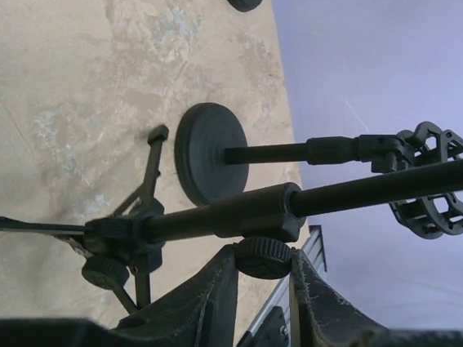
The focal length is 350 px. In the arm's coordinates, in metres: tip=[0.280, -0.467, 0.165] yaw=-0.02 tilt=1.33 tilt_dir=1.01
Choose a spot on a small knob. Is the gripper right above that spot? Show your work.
Small knob: at (262, 252)
Spot straight below the gripper: (141, 251)
Error right in the image ≈ -0.021 m, after correcting for the viewing angle (in raw pixels, the point is right of the landing spot)
Error up in the image ≈ 0.001 m
Image right, in the arm's axes = (cos(yaw), sin(yaw)) = (cos(-0.02), sin(-0.02)) = (1.000, -0.020)
Image up, in the arm's axes = (-sin(yaw), cos(yaw)) = (0.020, 1.000)
Move = error right × image right + error up × image up = -0.021 × (1.000, -0.020) + 0.001 × (0.020, 1.000) = (-0.021, 0.001) m
Target = tip + move = (0.280, -0.467) + (-0.021, 0.001) = (0.259, -0.466) m
Distance to move = √((-0.021)² + 0.001²) = 0.021 m
Lined up (within 0.02 m)? 0.021 ≥ 0.02, so no
